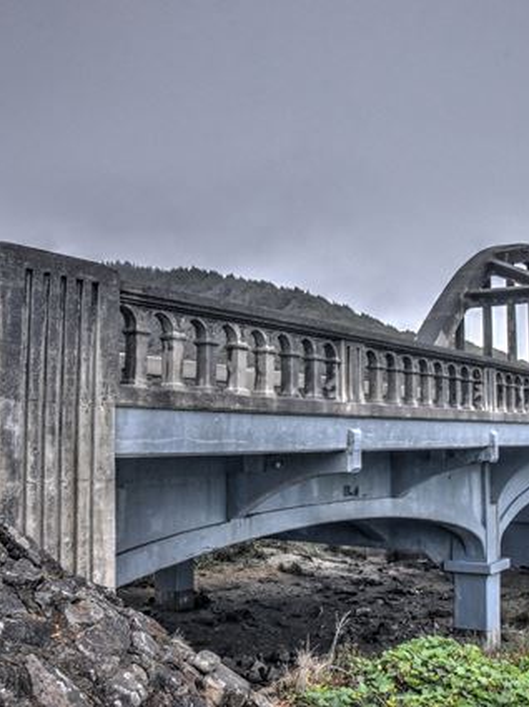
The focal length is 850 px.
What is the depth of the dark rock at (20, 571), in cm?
439.1
